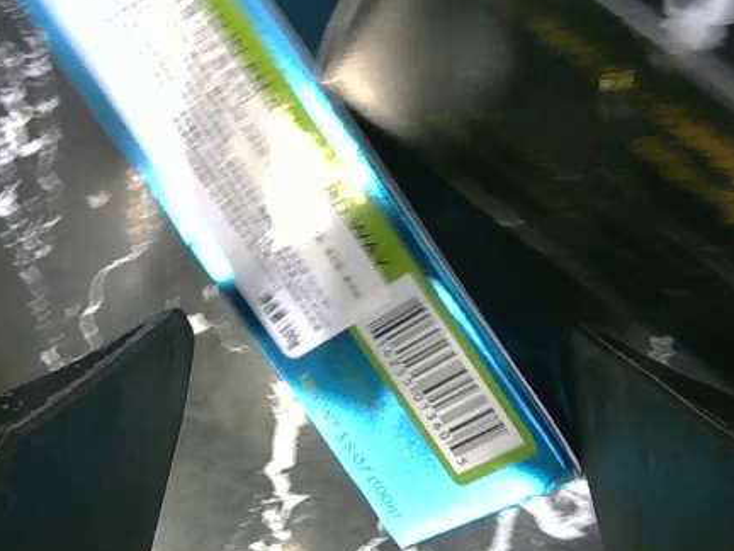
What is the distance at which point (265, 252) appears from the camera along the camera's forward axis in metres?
0.140

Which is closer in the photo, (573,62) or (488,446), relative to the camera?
(573,62)

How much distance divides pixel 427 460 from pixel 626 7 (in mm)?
94

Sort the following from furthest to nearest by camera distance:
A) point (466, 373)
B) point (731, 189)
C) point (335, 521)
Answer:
point (335, 521), point (466, 373), point (731, 189)

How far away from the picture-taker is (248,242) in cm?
14.1

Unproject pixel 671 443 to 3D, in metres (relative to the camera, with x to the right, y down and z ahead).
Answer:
(0.042, 0.023, 0.091)

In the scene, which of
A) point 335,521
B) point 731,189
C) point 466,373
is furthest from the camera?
point 335,521

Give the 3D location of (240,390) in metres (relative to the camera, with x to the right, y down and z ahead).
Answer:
(-0.039, 0.035, 0.206)

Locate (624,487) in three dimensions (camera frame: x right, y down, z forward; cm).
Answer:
(4.2, 3.5, 11.0)

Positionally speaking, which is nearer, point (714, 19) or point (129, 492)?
point (129, 492)

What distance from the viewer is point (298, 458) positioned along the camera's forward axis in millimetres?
206

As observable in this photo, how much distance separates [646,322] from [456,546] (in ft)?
0.359

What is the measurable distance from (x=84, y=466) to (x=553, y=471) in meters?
0.086

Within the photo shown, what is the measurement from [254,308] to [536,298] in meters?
0.071

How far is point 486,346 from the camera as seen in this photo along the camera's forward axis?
0.429 feet

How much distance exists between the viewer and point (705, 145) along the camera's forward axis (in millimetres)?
106

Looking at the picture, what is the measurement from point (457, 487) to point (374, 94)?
8.2 centimetres

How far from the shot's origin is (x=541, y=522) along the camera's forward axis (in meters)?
0.186

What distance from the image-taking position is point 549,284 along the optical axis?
0.165m

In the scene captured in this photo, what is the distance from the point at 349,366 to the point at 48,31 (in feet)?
0.324

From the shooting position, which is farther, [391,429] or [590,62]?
[391,429]

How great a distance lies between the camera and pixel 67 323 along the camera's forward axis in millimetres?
220

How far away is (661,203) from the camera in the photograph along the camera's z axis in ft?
0.361
